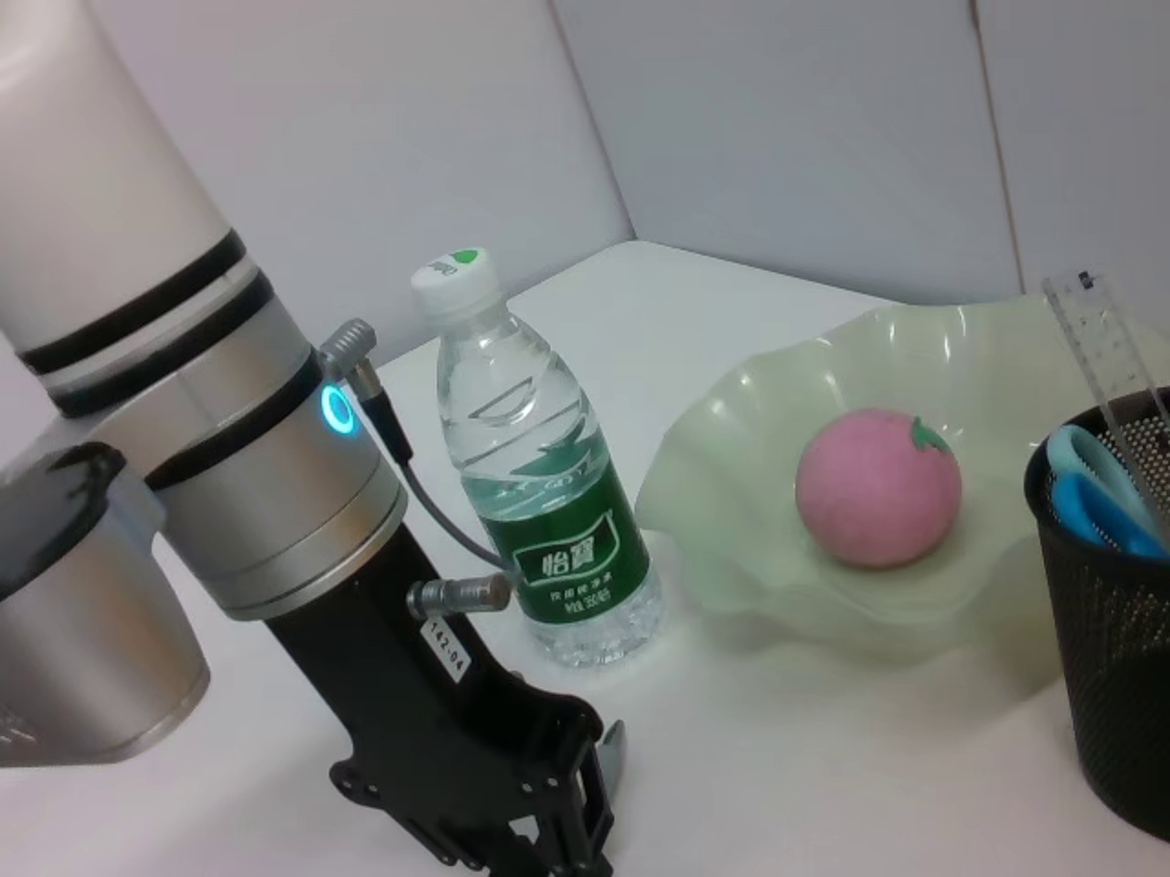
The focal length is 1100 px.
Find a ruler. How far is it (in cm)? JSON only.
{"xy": [1095, 337], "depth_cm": 31.0}
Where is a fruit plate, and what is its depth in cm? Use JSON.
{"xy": [732, 475], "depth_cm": 49.3}
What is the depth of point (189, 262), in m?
0.252
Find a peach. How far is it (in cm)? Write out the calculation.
Pixel: (878, 486)
Endpoints: (796, 489), (960, 489)
Apparent size = 960 - 796 = 164 px
True size ≈ 6.3 cm
Depth = focal length · true size / apparent size = 1100 · 6.3 / 164 = 42.3 cm
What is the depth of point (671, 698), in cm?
42.8
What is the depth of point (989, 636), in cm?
40.0
